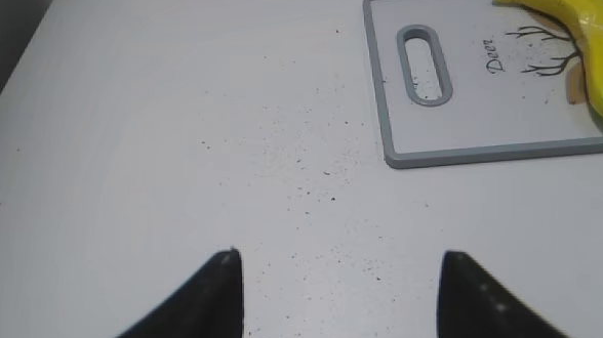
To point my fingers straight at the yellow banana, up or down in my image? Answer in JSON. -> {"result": "up"}
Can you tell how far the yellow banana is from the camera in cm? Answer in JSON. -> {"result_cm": 44.0}
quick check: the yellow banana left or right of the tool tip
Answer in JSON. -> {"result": "right"}
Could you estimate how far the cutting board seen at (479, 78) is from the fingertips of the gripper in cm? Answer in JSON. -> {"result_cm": 37.5}
